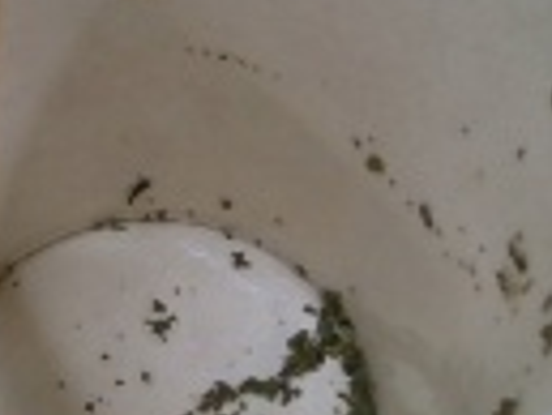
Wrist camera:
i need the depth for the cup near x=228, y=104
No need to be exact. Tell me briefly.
Looks like 142 millimeters.
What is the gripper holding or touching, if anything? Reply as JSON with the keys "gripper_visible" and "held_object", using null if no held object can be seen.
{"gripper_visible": false, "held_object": null}
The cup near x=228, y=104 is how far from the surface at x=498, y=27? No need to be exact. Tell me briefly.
Around 51 millimeters, point to point.
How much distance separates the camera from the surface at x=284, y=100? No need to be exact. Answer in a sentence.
I'd estimate 137 millimeters.
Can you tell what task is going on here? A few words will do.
Unclear; only a close-up view is shown
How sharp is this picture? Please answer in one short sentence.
The picture is blurry and low in detail.
